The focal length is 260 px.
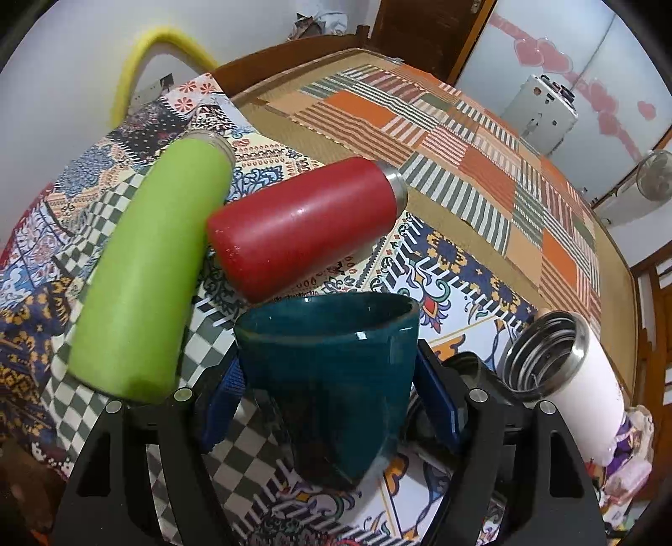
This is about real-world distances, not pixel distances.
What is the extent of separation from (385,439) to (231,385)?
2.46 inches

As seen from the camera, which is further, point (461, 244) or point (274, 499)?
point (461, 244)

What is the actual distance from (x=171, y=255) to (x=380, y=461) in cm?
13.9

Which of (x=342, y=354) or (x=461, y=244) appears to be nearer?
(x=342, y=354)

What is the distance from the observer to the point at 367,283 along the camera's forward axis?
180 mm

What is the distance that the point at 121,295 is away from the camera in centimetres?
9.2

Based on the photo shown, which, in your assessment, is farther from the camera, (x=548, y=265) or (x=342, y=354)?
(x=548, y=265)

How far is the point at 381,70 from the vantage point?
0.72 m

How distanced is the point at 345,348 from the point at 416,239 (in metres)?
0.16

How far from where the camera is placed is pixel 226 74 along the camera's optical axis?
0.45 metres

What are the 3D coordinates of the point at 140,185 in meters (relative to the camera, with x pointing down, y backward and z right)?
(-0.059, -0.124, -0.118)

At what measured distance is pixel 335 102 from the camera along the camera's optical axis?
1.869 feet

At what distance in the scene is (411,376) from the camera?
3.55 inches

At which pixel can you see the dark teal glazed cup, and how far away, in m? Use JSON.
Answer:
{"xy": [336, 378], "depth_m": 0.075}

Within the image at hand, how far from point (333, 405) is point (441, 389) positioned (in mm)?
37

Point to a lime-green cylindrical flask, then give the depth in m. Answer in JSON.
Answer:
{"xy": [146, 269], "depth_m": 0.104}

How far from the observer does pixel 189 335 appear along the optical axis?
147 mm

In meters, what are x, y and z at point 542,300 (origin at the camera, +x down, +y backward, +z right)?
(0.047, -0.429, 0.473)

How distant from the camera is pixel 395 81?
0.69 m
